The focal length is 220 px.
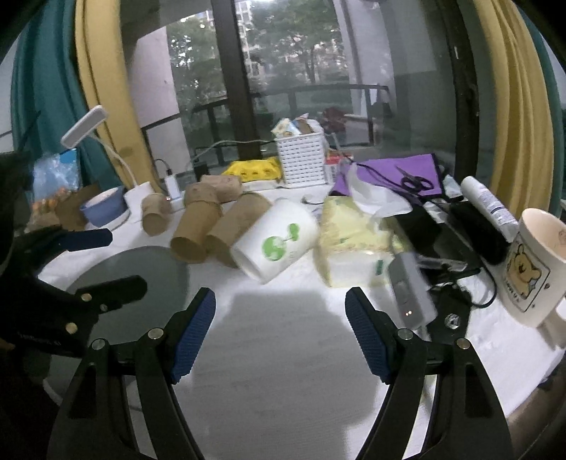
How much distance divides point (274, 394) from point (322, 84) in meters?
0.721

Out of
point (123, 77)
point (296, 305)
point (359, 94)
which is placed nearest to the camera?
point (296, 305)

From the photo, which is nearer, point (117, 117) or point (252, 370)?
point (252, 370)

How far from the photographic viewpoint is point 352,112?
60.4 cm

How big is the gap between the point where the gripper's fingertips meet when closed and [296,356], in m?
0.070

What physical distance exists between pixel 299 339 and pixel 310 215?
5.12 inches

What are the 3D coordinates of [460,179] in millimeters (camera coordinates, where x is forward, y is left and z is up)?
(680, -771, 223)

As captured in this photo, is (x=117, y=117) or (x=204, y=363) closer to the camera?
(x=204, y=363)

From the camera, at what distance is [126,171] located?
0.508m

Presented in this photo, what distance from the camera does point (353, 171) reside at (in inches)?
8.89

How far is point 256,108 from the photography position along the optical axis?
56.5 centimetres

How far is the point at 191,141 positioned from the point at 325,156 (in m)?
0.444

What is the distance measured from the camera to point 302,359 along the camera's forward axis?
152 millimetres

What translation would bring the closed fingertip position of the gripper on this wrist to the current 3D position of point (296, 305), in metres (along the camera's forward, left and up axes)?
(0.075, -0.015, -0.035)

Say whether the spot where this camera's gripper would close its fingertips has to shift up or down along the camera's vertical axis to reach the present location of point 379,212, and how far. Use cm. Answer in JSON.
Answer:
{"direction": "up", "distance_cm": 5.5}

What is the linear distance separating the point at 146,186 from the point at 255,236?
0.482 m

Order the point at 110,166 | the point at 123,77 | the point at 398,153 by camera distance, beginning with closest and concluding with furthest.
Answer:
the point at 123,77
the point at 110,166
the point at 398,153

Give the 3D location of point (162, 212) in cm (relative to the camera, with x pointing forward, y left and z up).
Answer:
(41.4, 24.8, 4.1)

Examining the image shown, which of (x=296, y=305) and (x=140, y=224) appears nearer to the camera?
(x=296, y=305)

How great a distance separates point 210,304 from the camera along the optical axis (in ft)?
0.357

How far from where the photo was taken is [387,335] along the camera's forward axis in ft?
0.235

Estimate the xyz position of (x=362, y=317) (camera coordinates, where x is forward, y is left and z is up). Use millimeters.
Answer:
(92, -39, -41)

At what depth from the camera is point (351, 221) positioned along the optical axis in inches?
8.90

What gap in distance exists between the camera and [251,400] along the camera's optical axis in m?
0.126

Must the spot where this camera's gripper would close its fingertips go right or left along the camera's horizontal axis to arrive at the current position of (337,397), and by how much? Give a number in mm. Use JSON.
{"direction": "right", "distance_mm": 39}

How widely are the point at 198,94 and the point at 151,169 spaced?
27.4 cm

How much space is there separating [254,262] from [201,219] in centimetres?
13.5
